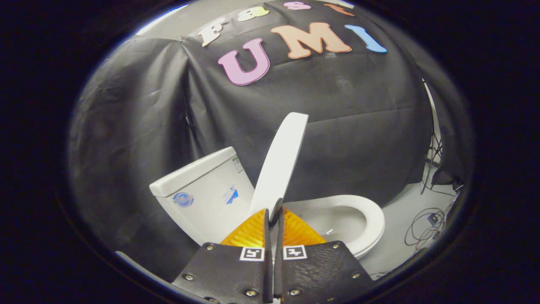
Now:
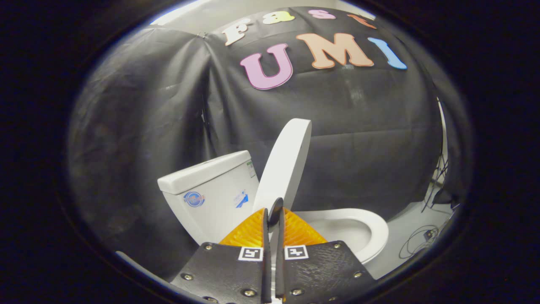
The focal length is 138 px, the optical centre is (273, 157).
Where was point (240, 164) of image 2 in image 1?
[225, 160]
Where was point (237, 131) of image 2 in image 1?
[221, 128]
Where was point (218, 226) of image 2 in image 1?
[211, 224]
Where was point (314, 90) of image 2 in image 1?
[293, 80]
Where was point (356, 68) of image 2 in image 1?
[334, 55]
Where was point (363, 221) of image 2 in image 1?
[357, 208]
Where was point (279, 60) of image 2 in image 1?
[255, 55]
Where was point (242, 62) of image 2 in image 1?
[219, 61]
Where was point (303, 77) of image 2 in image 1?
[280, 69]
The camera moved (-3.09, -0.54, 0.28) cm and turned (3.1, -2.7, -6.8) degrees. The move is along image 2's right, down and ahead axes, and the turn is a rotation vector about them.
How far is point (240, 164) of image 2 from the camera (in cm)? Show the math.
Same point in image 1: (225, 160)
Lens distortion: small
Without the rotation = (225, 160) rotated by (-3.1, 2.7, 6.8) degrees = (232, 162)
Parallax in x = 232 - 240 = -8 px, too small to triangulate
Depth: about 44.3 cm
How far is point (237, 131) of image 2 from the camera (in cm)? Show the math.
Same point in image 1: (221, 128)
Lens distortion: too large to triangulate
Depth: about 76.9 cm
